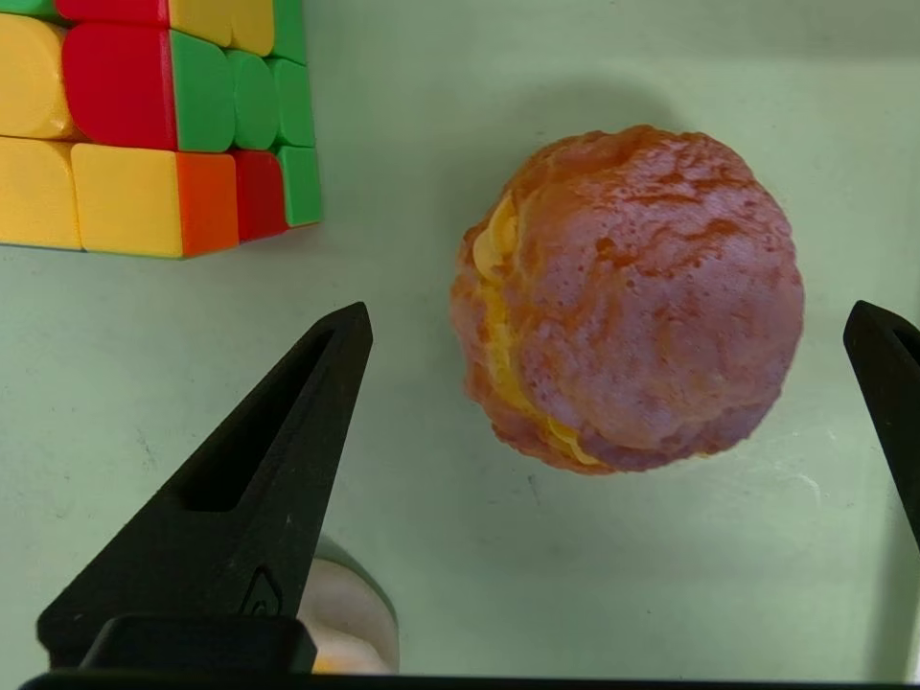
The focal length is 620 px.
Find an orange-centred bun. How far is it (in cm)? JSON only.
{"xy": [626, 295], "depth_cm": 10.4}
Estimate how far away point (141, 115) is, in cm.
10.1
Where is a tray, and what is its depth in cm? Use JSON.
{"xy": [724, 566], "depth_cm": 18.1}
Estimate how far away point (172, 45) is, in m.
0.100
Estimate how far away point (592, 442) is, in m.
0.118
